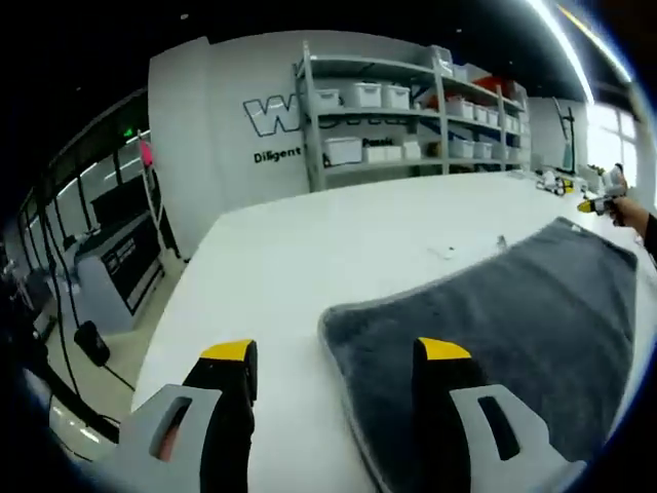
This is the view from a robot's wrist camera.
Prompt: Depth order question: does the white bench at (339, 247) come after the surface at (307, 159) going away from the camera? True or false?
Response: false

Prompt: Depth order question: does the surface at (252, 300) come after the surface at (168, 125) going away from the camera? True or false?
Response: false

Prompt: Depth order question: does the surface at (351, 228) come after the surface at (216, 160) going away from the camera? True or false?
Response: false

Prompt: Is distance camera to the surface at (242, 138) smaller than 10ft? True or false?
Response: true

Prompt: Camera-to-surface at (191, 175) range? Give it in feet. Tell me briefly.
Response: Roughly 6.7ft.

